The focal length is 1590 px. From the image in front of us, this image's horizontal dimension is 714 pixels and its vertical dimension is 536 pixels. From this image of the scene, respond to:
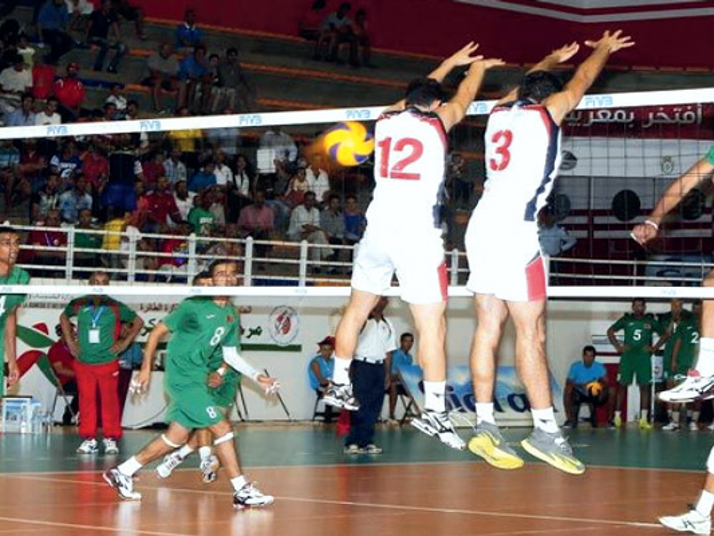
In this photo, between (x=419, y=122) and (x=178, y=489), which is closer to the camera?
(x=419, y=122)

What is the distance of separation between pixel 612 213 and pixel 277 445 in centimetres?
983

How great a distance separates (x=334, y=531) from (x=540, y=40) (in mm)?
29965

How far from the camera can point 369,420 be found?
71.4 feet

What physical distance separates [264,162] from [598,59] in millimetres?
16141

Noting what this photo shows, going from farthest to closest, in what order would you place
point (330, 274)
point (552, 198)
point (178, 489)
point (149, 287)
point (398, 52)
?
point (398, 52) > point (330, 274) > point (552, 198) > point (178, 489) > point (149, 287)

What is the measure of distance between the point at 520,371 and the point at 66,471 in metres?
8.35

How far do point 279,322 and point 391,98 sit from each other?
34.6 ft

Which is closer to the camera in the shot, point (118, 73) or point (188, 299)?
point (188, 299)

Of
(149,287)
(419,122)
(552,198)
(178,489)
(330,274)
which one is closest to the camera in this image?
(419,122)

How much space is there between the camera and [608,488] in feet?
56.6

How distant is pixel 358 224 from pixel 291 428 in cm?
479

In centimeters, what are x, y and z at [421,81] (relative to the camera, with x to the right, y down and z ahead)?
(45, -131, 1113)

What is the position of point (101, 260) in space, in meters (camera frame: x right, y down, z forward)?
(-4.08, -0.12, 25.48)

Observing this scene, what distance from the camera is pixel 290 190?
78.5ft

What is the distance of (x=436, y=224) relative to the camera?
1123 centimetres

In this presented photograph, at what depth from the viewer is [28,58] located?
1161 inches

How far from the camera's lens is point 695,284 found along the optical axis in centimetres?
3074

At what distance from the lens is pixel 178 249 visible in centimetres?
2555

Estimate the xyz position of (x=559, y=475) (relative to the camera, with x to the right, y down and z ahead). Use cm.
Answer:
(241, 247, 1895)

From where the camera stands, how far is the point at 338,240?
27666 mm

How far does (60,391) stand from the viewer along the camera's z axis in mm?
24878

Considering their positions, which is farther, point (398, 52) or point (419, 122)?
point (398, 52)
